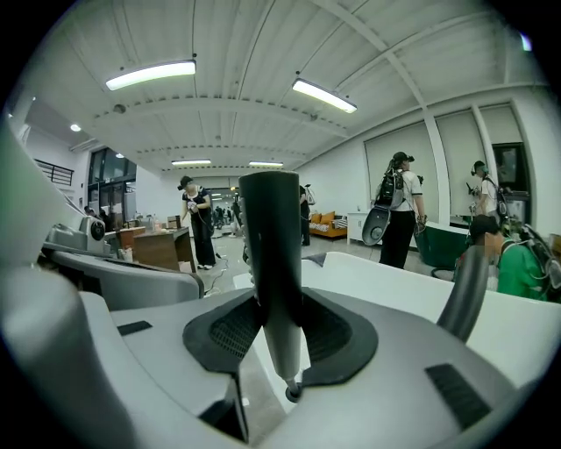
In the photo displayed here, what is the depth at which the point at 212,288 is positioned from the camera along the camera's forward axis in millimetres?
1464

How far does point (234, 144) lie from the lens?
350.6 centimetres

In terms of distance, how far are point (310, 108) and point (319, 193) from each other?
9.289 feet

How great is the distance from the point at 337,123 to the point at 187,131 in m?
3.659

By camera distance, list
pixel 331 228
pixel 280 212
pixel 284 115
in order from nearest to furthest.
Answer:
pixel 280 212
pixel 284 115
pixel 331 228

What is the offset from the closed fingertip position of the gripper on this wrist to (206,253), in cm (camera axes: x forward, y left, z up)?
(206.7, 139.1, -50.2)

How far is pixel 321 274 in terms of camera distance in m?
0.823

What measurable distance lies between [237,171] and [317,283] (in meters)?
5.186

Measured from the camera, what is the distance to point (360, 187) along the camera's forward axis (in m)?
3.148

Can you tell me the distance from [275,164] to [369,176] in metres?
3.100

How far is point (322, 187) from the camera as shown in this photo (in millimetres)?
4454

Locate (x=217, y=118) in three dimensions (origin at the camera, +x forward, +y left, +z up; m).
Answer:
(2.251, 1.420, 2.252)

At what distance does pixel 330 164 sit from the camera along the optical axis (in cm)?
399.7

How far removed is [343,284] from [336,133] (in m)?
3.430

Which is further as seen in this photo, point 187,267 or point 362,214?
point 362,214

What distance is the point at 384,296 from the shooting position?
0.566 m

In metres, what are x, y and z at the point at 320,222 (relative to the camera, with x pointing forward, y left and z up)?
(4.247, -1.198, 0.029)

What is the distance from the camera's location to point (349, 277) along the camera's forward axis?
757mm

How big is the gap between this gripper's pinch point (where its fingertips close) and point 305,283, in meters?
0.759

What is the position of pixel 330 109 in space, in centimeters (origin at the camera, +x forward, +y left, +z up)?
(216.9, -96.0, 236.7)

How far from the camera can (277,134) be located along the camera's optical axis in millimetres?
3225

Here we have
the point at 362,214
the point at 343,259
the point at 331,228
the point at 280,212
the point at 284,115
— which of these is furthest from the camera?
the point at 331,228

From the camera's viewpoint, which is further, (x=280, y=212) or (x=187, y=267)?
(x=187, y=267)

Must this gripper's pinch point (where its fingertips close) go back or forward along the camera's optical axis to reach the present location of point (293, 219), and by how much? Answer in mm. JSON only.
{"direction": "back", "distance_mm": 38}

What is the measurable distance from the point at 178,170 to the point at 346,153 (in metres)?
5.887

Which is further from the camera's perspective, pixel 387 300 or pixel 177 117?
pixel 177 117

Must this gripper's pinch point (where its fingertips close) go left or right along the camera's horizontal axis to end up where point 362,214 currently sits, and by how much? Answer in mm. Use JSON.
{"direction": "right", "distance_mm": 1711}
